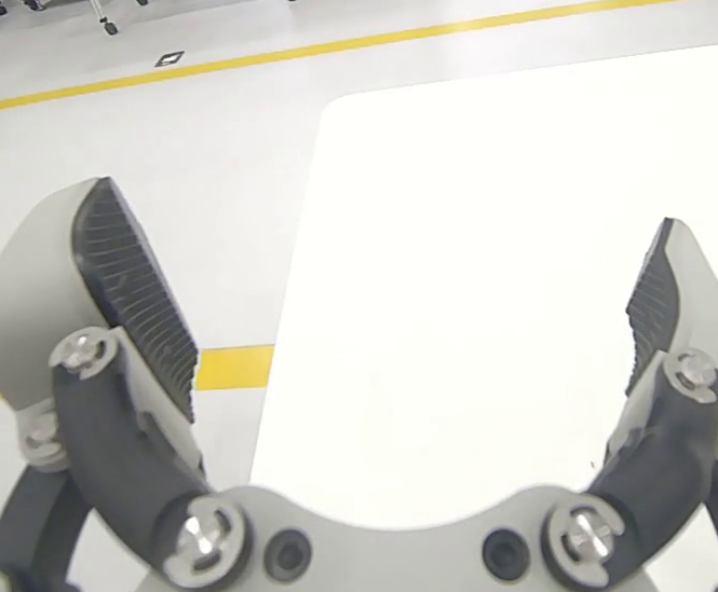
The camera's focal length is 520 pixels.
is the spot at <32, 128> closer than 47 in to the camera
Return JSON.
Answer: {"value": false}
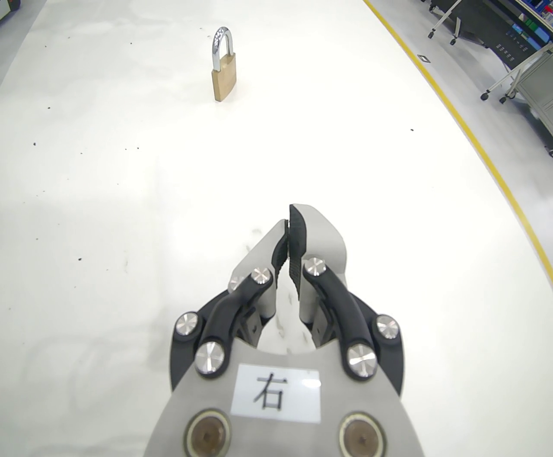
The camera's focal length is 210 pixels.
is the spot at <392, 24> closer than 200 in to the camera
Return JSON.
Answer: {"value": true}
